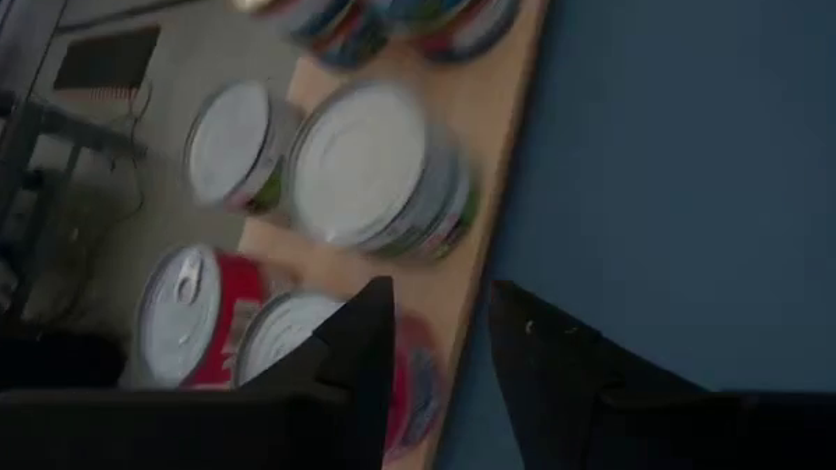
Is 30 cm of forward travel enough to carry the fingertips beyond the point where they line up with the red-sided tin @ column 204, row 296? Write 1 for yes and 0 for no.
1
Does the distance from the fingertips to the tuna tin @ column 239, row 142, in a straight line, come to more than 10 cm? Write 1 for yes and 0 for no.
1
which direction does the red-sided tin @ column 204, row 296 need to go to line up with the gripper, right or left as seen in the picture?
right
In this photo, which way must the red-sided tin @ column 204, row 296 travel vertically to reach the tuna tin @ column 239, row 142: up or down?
up
